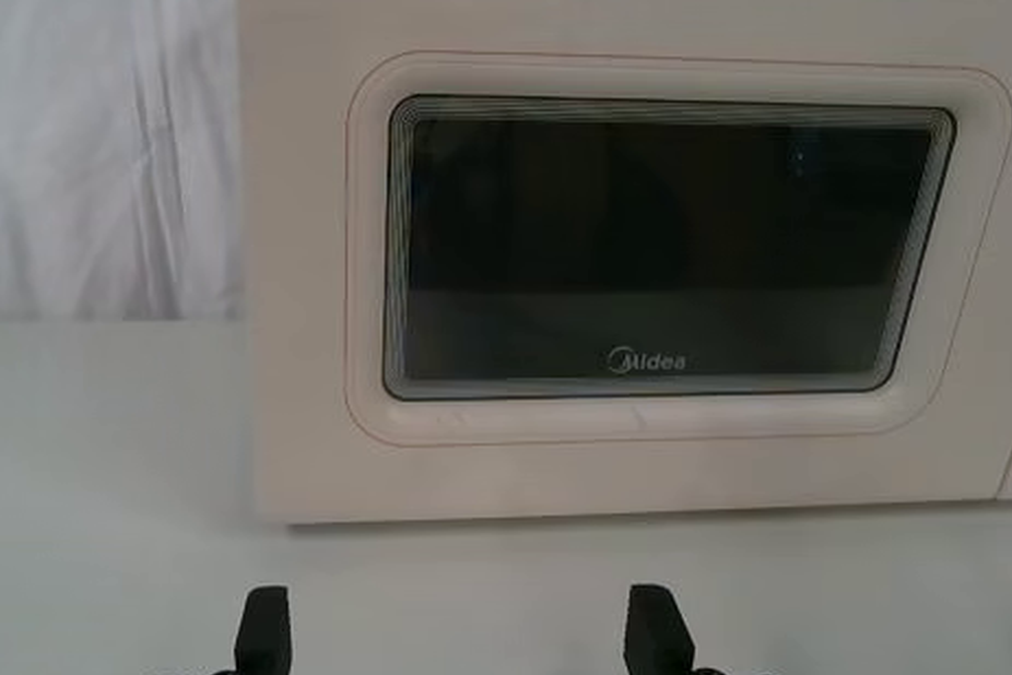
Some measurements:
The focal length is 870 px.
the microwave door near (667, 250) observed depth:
35 centimeters
